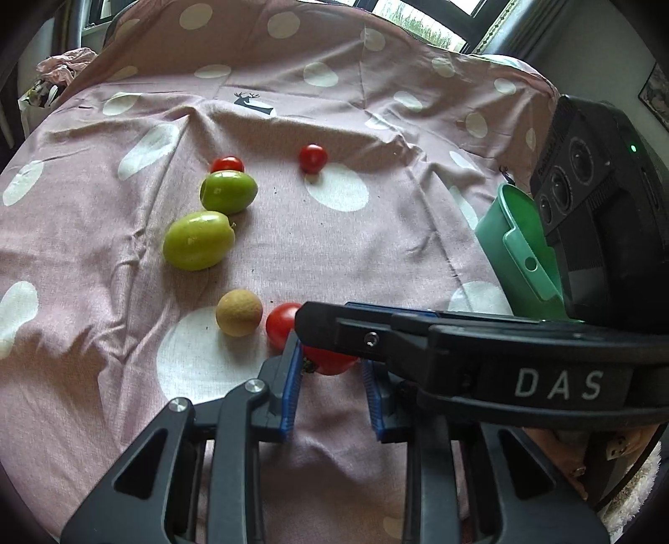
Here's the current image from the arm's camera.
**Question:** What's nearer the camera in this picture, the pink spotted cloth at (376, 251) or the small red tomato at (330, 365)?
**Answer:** the small red tomato

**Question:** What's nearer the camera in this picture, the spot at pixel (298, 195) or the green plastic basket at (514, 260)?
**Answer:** the green plastic basket at (514, 260)

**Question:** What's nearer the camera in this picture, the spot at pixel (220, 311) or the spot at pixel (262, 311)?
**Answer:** the spot at pixel (220, 311)

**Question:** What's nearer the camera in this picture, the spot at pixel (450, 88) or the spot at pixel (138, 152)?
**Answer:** the spot at pixel (138, 152)

